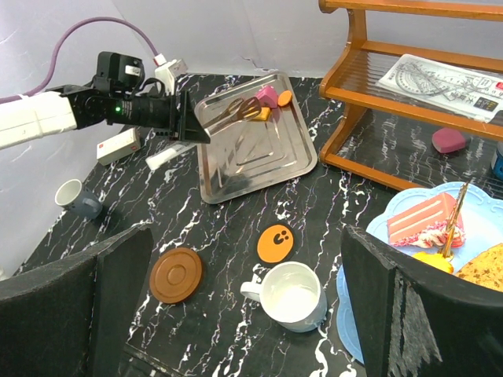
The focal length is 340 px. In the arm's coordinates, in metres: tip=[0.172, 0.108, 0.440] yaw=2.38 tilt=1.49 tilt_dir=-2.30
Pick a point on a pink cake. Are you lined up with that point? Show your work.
Pink cake: pixel (416, 227)
Going straight down, the gripper lands at: (353, 368)
Error right in the image ≈ 0.101 m
Error up in the image ≈ 0.090 m
Image right, in the arm's axes = (cos(yaw), sin(yaw)) = (cos(2.38), sin(2.38)) = (-0.724, 0.690)
Image up, in the arm's axes = (-sin(yaw), cos(yaw)) = (-0.690, -0.724)
Move = error right × image right + error up × image up = 0.101 × (-0.724, 0.690) + 0.090 × (-0.690, -0.724) = (-0.135, 0.005) m
Target = tip + move = (0.172, 0.108) + (-0.135, 0.005) = (0.037, 0.113) m
Distance to move = √((-0.135)² + 0.005²) = 0.135 m
Lined up (within 0.02 m)? 0.135 ≥ 0.02, so no
